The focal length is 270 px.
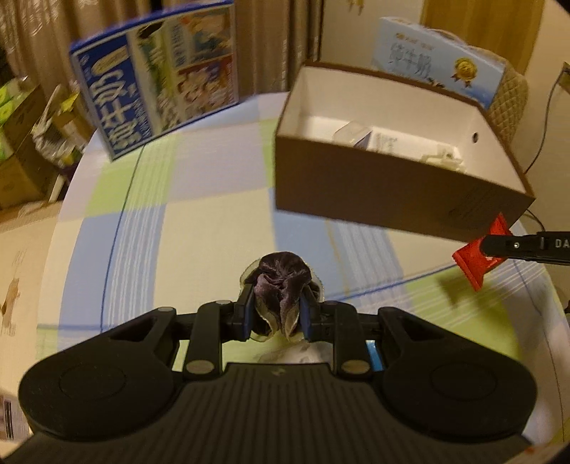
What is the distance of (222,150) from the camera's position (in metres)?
0.422

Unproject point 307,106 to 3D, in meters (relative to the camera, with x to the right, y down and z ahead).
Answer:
(0.054, -0.228, 0.467)

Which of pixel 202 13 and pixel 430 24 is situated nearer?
pixel 202 13

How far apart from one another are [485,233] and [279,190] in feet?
0.980

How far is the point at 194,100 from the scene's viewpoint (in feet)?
1.430

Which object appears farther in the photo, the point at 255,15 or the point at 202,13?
the point at 255,15

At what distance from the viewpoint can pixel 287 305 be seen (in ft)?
0.437

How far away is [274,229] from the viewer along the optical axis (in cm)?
33.2

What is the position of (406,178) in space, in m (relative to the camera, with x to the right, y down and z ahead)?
(0.136, -0.050, 0.256)

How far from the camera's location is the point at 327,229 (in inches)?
13.12

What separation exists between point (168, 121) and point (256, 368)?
1.573ft

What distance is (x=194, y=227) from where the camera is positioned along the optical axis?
0.332 metres

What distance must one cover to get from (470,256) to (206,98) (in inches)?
19.16

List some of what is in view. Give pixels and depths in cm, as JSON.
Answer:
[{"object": "checked tablecloth", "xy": [199, 214], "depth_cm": 34.3}, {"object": "blue printed carton", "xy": [156, 75], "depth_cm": 35.2}, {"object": "open brown cardboard box", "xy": [373, 193], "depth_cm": 28.7}, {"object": "dark purple velvet scrunchie", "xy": [281, 277], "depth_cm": 14.2}, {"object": "light blue carton", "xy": [441, 61], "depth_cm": 36.7}]

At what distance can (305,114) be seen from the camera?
0.481 metres

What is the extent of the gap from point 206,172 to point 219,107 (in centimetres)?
18.2

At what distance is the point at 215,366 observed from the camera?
62mm

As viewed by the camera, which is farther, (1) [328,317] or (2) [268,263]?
(2) [268,263]
